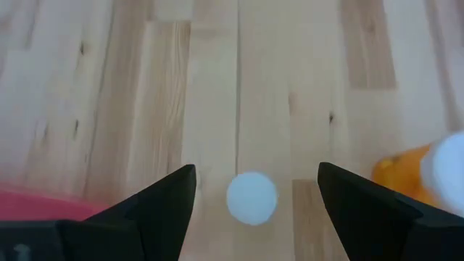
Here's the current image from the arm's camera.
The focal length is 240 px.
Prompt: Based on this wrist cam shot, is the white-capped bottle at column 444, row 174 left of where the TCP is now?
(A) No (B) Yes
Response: A

